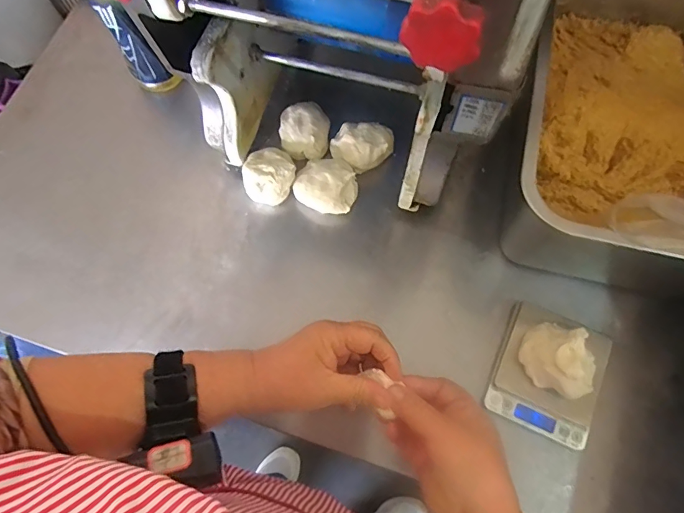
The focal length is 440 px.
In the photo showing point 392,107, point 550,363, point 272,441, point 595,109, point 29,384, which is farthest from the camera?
point 272,441

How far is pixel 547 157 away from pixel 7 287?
24.61 inches

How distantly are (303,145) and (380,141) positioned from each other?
0.317ft

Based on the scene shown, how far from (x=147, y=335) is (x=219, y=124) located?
25.3 cm

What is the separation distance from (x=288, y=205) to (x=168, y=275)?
0.168 metres

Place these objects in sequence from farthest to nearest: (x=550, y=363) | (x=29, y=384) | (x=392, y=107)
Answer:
(x=392, y=107) → (x=550, y=363) → (x=29, y=384)

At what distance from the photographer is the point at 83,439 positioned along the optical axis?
0.302 meters

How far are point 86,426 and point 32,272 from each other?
1.069 feet

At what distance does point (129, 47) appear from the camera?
0.557 metres

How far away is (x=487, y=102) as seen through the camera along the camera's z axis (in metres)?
0.328

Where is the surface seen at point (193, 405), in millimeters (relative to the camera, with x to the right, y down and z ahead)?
(-112, 113, 336)

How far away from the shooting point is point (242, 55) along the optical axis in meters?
0.466

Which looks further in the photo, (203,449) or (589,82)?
(589,82)

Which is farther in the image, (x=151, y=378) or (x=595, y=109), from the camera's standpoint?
(x=595, y=109)

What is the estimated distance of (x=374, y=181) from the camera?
573mm

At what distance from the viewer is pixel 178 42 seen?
40.0cm

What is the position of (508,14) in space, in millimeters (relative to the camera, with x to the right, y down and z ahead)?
(97, -140, 258)

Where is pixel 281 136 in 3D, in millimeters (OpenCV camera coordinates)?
(-77, -154, 567)

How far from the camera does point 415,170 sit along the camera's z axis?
0.473m

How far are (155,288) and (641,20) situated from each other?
2.173 ft

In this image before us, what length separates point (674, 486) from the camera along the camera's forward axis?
463 mm

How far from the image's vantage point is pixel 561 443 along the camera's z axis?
44.1 centimetres
